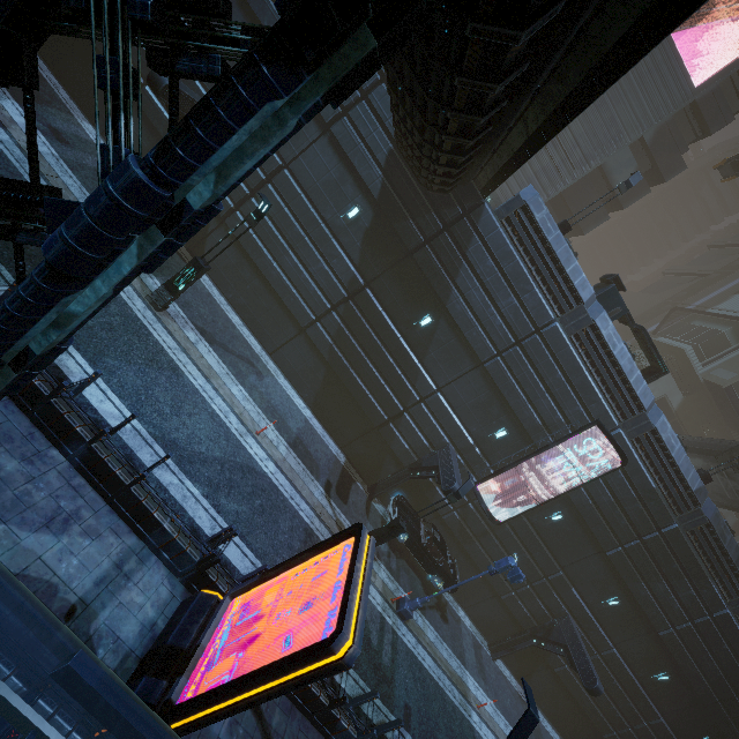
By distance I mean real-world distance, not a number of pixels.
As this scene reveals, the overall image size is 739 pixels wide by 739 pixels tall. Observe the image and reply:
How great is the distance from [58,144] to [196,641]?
16.9m

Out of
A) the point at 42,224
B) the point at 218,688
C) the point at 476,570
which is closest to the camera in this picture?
the point at 42,224

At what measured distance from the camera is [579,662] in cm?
1798

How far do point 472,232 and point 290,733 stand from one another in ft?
55.8

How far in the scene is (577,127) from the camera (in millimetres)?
23312

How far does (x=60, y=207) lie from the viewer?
3500 millimetres

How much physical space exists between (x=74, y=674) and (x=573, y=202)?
3316 cm

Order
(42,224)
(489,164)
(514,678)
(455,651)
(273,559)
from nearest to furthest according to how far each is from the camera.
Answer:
(42,224)
(273,559)
(489,164)
(455,651)
(514,678)

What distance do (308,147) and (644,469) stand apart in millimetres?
21185

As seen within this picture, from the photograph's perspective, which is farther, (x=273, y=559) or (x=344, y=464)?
(x=344, y=464)

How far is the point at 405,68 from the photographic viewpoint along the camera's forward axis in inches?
286

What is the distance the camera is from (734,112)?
2498 cm

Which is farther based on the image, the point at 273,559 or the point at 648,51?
the point at 273,559

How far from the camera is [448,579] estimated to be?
17.7 metres

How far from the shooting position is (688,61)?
120 feet

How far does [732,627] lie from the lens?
19266 millimetres

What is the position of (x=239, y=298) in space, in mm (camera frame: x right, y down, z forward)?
(-6196, -3387, 17625)

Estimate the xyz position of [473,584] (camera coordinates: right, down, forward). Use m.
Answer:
(5.84, 12.03, 20.64)

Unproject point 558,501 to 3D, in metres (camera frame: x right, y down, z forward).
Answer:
(9.53, 6.68, 18.66)

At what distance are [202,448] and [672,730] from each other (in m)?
32.1

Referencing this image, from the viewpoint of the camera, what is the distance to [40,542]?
676 cm

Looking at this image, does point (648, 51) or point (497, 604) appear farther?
point (497, 604)

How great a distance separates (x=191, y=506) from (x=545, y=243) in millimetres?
16360
